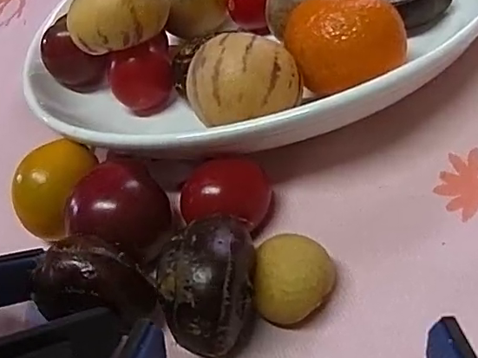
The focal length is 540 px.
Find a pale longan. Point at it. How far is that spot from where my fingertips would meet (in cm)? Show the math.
Where the fingertips would meet: pixel (304, 341), depth ~ 12.9 cm
Pale longan: pixel (294, 279), depth ~ 15.4 cm
Forward = object depth - fingertip depth = 15.4 - 12.9 = 2.5 cm
Right of the fingertips ~ -0.3 cm
Down from the fingertips ~ -1.2 cm
Distance = sqrt(forward**2 + right**2 + down**2) = sqrt(2.5**2 + (-0.3)**2 + (-1.2)**2) = 2.8 cm
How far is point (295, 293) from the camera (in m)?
0.154
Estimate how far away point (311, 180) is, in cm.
20.1
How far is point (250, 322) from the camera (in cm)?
16.8
